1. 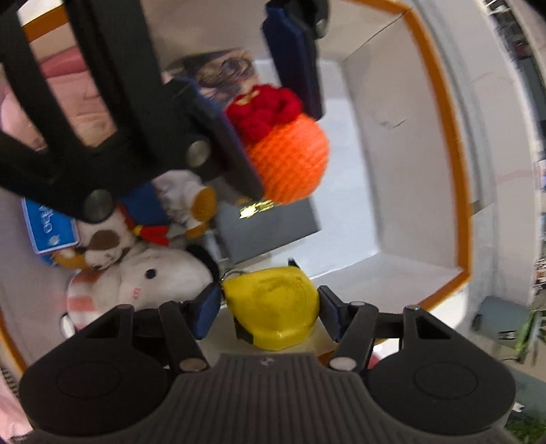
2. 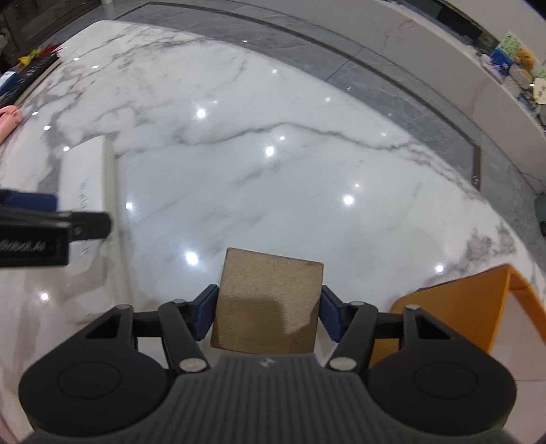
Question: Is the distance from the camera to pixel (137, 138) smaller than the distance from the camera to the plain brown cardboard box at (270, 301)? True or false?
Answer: False

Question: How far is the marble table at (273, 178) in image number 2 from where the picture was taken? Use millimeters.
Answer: 210 mm

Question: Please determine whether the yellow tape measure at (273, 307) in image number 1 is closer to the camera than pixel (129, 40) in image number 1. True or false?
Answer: False

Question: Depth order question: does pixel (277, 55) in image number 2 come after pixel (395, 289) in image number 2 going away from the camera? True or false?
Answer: True

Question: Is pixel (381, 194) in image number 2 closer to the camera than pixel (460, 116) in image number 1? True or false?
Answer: True

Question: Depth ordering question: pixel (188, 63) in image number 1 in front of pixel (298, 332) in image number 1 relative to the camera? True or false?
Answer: False

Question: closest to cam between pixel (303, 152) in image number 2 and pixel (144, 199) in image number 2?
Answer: Pixel (144, 199) in image number 2

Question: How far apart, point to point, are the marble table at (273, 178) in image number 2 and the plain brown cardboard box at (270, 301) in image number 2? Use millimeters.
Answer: 121 mm

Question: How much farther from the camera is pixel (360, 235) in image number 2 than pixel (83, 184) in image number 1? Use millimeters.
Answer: 148 mm

